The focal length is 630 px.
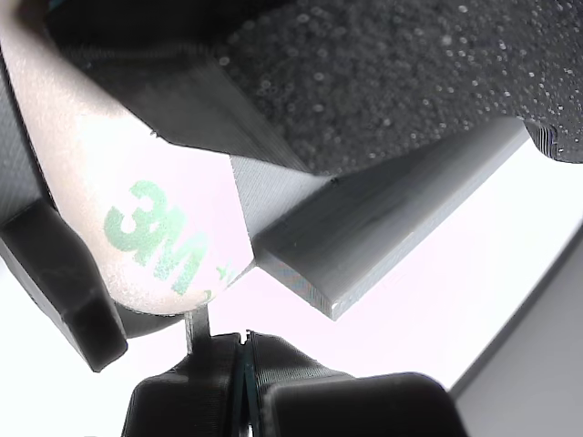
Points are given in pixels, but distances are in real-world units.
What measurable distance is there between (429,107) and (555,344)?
0.727 meters

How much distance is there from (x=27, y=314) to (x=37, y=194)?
3.0 centimetres

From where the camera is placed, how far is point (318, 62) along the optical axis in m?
0.053

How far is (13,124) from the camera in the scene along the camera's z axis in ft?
0.237

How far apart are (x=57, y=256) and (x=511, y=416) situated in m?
0.688

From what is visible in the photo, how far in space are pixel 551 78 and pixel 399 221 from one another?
2.63 inches

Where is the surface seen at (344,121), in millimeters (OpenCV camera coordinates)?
(4, -11, 63)

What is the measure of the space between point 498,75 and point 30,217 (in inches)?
2.46

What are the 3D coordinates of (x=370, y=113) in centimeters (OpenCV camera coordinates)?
(0.7, -1.2, 6.3)

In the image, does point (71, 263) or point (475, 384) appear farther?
point (475, 384)

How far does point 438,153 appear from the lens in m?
0.143

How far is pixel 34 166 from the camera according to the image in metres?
0.078

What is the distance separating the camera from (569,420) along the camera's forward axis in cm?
64.8

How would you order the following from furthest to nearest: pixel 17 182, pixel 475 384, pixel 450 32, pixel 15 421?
pixel 475 384 > pixel 15 421 > pixel 17 182 > pixel 450 32

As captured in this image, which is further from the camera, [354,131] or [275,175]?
[275,175]

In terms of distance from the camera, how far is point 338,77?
0.185ft

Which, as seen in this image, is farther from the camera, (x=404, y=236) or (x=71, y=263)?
(x=404, y=236)

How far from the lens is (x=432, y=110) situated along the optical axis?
6.6cm

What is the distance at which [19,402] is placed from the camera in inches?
4.27

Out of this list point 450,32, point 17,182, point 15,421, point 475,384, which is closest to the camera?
point 450,32

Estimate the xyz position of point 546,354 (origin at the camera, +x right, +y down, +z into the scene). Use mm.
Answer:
(300, 149, 703)

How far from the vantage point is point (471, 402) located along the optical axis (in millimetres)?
680

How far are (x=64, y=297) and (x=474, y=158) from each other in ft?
0.343
